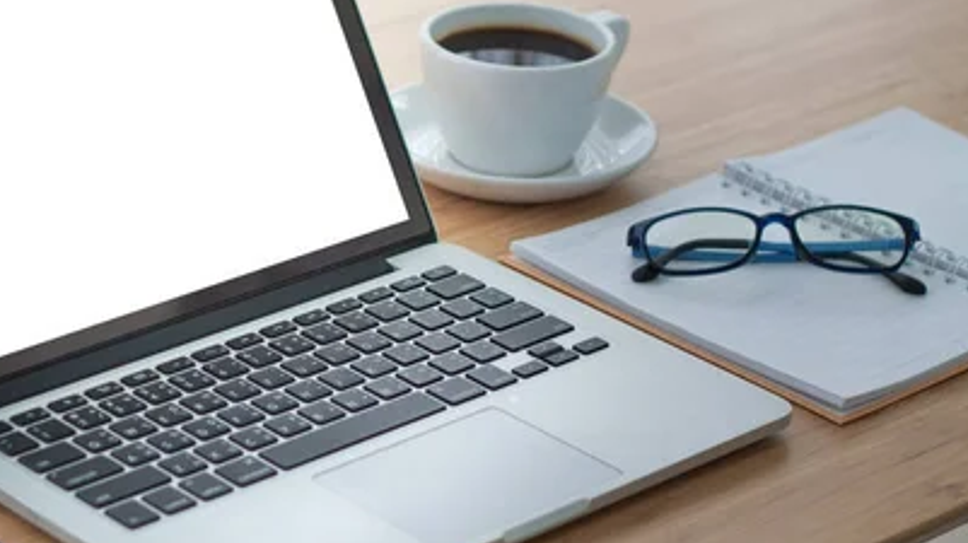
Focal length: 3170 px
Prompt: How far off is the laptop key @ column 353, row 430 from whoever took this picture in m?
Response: 1.30 m, roughly.

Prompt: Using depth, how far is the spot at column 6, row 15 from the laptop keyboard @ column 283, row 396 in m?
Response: Straight line: 0.21 m.

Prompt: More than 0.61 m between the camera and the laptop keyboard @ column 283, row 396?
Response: yes

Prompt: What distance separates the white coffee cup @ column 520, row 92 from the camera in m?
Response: Approximately 1.50 m.

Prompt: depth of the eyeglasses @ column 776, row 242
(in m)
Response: The eyeglasses @ column 776, row 242 sits about 1.47 m away.

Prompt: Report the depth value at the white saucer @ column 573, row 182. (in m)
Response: The depth is 1.52 m.

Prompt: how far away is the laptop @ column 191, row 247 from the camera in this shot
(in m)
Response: 1.39 m.

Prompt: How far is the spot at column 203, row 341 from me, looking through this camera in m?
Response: Approximately 1.37 m.

